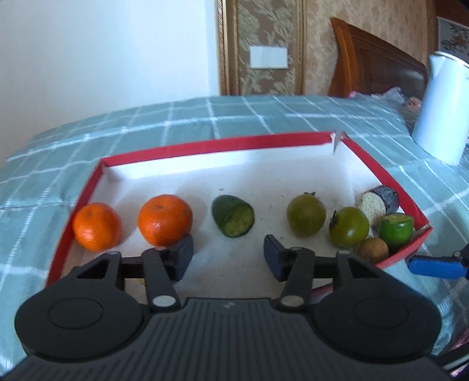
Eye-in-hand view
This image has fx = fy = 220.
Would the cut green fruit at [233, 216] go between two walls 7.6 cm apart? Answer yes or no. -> Yes.
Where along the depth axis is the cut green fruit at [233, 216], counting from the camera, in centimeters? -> 16.7 cm.
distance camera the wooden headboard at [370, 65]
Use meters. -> 0.906 m.
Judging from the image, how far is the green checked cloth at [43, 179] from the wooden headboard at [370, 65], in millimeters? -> 1447 mm.
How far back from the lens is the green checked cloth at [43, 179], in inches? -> 10.5 in.
